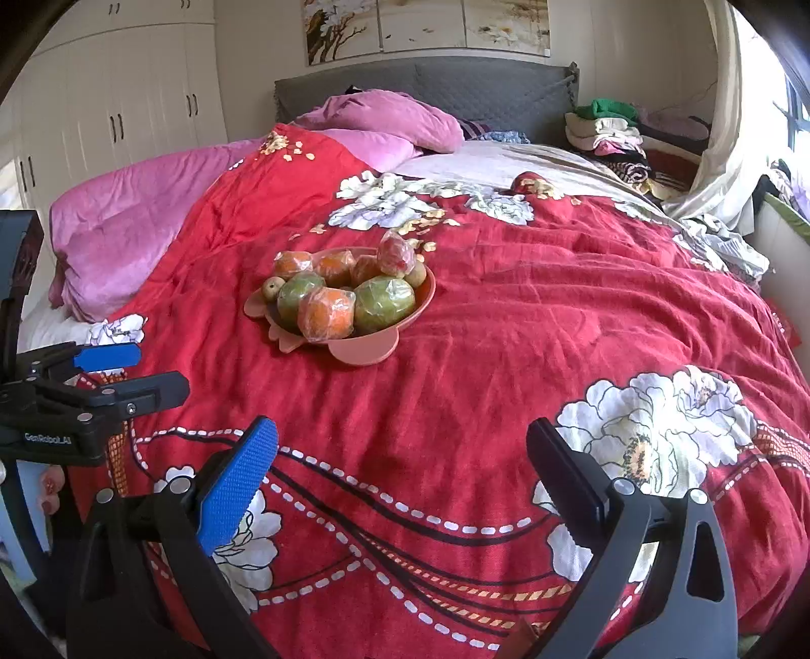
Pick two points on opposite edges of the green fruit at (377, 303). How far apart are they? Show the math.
Actual size ≈ 4.7 cm
Endpoints: (355, 312), (413, 289)
Apparent size = √((413 − 355)² + (312 − 289)²) = 62 px
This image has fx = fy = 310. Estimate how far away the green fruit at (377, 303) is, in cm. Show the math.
Depth = focal length × actual size / apparent size = 310 × 4.7 / 62 = 23.5 cm
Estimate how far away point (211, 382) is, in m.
0.205
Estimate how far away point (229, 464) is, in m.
0.075
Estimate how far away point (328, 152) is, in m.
0.513
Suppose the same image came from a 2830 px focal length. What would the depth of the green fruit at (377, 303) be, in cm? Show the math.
Depth = focal length × actual size / apparent size = 2830 × 4.7 / 62 = 214.5 cm
